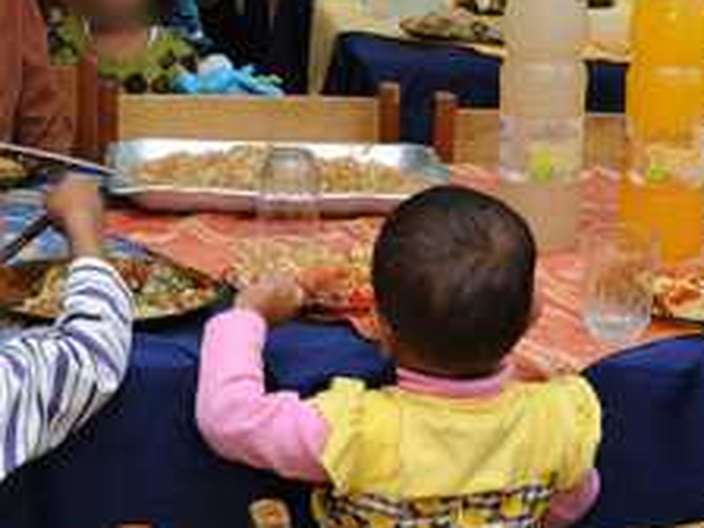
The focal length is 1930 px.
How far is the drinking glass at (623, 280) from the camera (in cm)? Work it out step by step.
Opposite edges: (623, 229), (610, 347)
Actual span ~ 11.9 cm
Span in the image = sqrt((623 - 610)**2 + (347 - 229)**2) = 119 px
Distance = focal length * actual span / span in the image = 1930 * 11.9 / 119 = 193.0 cm
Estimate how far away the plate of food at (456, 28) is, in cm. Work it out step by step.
Opposite edges: (399, 21), (501, 29)
Actual span ~ 17.9 cm
Span in the image = sqrt((501 - 399)**2 + (29 - 21)**2) = 102 px
Distance = focal length * actual span / span in the image = 1930 * 17.9 / 102 = 338.7 cm
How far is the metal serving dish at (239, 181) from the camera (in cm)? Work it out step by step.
Opposite edges: (110, 172), (445, 181)
Actual span ~ 38.2 cm
Span in the image = sqrt((445 - 110)**2 + (181 - 172)**2) = 335 px
Distance = focal length * actual span / span in the image = 1930 * 38.2 / 335 = 220.1 cm
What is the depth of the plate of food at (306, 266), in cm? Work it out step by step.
Opposite edges: (232, 275), (370, 275)
Actual span ~ 14.0 cm
Span in the image = 370 - 232 = 138 px
Distance = focal length * actual span / span in the image = 1930 * 14.0 / 138 = 195.8 cm
